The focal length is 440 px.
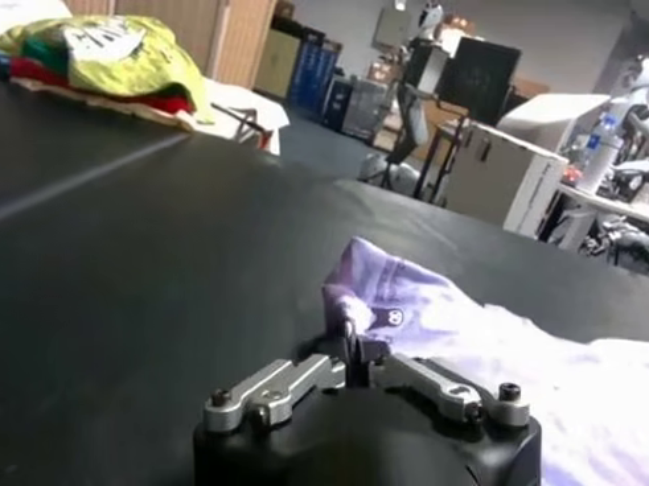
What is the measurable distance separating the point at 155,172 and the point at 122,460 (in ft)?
1.059

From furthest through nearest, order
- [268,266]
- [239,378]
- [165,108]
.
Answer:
[165,108] → [268,266] → [239,378]

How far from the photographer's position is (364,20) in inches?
271.32

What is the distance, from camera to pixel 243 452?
138 millimetres

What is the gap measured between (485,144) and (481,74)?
2.155 feet

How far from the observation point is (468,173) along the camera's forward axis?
172.2 centimetres

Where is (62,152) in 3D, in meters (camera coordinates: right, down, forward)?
(-0.242, -0.084, 0.404)

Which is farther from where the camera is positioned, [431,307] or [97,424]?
[431,307]

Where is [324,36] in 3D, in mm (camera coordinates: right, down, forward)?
(4, -3391, 7109)

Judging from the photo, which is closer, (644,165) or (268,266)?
(268,266)

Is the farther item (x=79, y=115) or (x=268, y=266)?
(x=79, y=115)

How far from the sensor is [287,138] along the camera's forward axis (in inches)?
190.24

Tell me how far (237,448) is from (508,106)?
136.64 inches

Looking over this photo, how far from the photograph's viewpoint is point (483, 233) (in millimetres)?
580

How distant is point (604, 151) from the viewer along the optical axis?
4.378 ft

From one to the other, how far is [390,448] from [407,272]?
5.70 inches

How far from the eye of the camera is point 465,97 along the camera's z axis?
7.005 ft

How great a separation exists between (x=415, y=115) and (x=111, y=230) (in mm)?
3644

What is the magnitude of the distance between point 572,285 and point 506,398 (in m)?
0.409

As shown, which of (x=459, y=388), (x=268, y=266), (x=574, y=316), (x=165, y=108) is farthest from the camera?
(x=165, y=108)

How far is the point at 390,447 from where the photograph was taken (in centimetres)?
13.2

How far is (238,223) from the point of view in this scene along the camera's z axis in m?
0.378

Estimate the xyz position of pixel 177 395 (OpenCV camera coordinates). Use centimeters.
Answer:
(-6.5, 6.7, 19.2)
